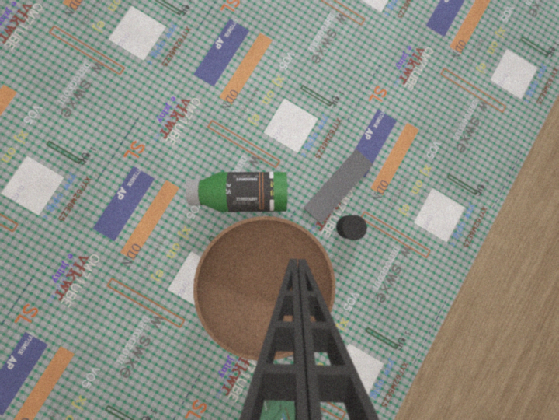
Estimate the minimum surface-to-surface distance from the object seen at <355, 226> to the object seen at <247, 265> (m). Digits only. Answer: 0.037
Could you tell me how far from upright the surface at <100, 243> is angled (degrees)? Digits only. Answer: 90
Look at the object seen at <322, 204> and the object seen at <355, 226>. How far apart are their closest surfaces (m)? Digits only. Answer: 0.014
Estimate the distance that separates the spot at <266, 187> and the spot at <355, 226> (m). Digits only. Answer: 0.114
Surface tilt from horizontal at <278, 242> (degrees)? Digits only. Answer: 36
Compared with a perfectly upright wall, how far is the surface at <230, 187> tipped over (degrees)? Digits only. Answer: 86
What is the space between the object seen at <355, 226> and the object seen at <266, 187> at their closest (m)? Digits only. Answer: 0.067
